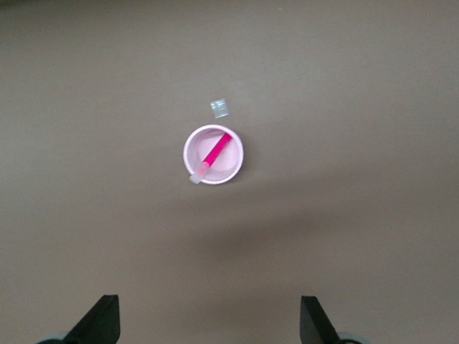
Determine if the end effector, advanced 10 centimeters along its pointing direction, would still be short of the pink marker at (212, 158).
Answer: yep
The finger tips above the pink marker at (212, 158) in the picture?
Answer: nope
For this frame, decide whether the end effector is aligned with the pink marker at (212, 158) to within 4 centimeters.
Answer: nope
